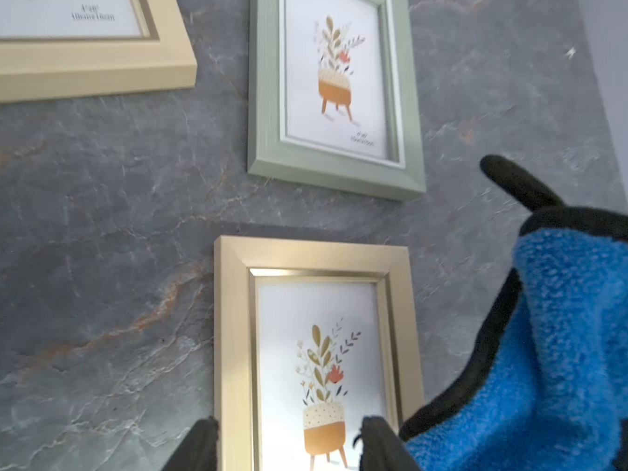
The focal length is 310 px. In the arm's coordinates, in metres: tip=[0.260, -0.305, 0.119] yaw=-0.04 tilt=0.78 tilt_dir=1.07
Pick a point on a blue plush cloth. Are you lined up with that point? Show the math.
Blue plush cloth: at (613, 342)
Going straight down, the gripper lands at: (214, 385)
Offset right in the image: about 0.092 m
Offset up in the image: about 0.026 m
Image right, in the arm's axes = (cos(yaw), sin(yaw)) = (cos(-0.04), sin(-0.04)) = (0.999, -0.040)
Image up, in the arm's axes = (-sin(yaw), cos(yaw)) = (0.040, 0.999)
Move = offset right * image right + offset up * image up = 0.092 * (0.999, -0.040) + 0.026 * (0.040, 0.999) = (0.093, 0.022) m
Target = tip + move = (0.260, -0.305) + (0.093, 0.022) = (0.353, -0.283) m
Length of the move = sqrt(0.093^2 + 0.022^2) = 0.096 m
Lined up (within 0.02 m)? 0.096 >= 0.02, so no
